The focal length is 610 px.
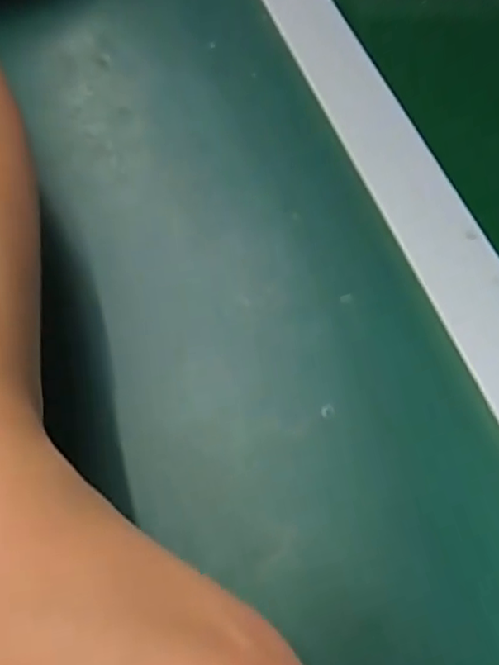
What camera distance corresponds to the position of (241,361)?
34.2cm

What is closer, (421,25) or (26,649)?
(26,649)

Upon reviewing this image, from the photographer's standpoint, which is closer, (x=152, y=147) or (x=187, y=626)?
(x=187, y=626)

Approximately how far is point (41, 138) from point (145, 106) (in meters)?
0.057

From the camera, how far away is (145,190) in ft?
1.008

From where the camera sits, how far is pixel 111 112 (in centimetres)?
32.7

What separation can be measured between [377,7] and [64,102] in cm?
23.2

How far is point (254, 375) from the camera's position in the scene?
34.9cm

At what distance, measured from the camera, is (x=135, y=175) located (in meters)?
0.308

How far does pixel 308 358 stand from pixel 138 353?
9.9 cm

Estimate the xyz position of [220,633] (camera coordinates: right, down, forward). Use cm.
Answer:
(-0.5, 5.6, 12.0)

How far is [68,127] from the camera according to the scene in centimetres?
32.9

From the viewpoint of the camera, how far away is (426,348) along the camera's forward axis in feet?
1.204

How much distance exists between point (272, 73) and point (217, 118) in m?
0.040

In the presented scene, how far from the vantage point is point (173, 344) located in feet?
1.062

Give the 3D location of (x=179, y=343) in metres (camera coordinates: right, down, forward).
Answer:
(-0.036, 0.005, 0.324)

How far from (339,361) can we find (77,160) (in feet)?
0.601

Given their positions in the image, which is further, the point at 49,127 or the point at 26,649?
the point at 49,127

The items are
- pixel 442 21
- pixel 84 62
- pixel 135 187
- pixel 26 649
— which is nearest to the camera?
pixel 26 649

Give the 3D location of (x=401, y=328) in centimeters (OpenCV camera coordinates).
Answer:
(9.1, -0.3, 36.2)

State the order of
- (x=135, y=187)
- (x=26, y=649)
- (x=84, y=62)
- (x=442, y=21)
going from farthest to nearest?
(x=442, y=21), (x=84, y=62), (x=135, y=187), (x=26, y=649)

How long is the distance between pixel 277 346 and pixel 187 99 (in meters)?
0.144

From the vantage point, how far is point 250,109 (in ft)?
1.073
